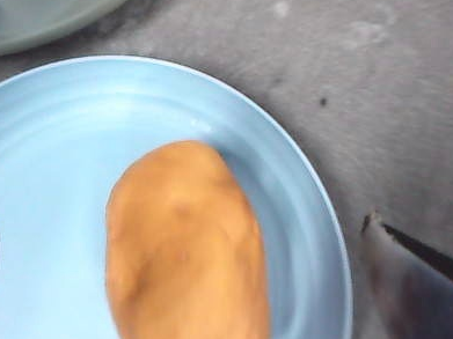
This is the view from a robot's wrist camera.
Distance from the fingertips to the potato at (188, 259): 0.045 meters.
